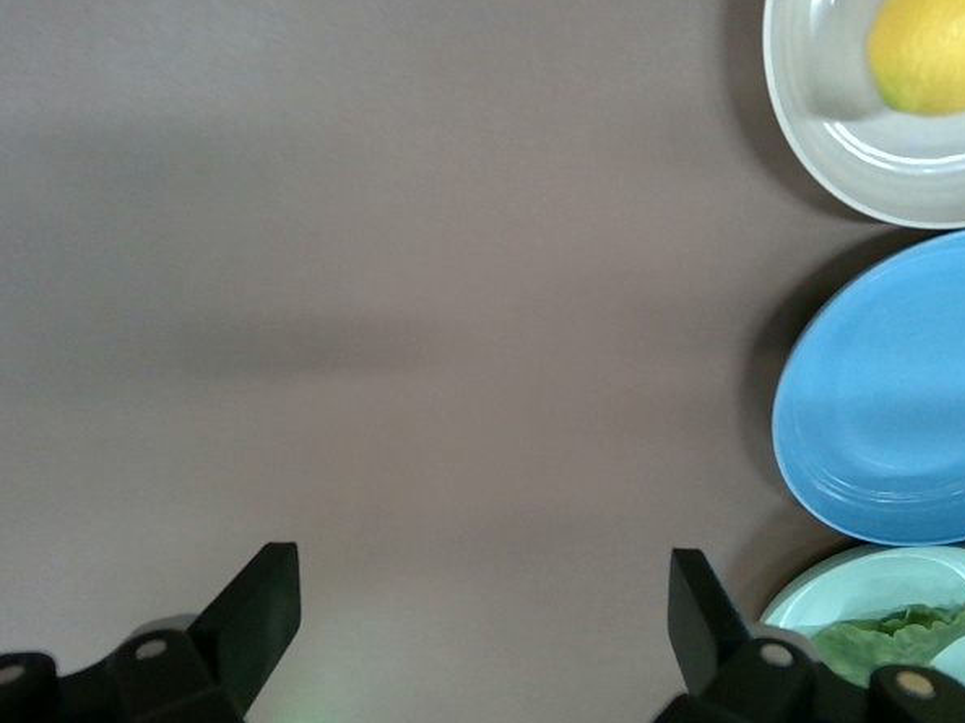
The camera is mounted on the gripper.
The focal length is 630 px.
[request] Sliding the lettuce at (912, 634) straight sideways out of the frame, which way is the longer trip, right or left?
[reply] left
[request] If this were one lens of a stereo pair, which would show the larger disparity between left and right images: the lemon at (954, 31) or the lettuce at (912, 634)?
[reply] the lemon
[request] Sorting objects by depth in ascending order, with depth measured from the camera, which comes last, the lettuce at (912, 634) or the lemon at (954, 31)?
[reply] the lettuce
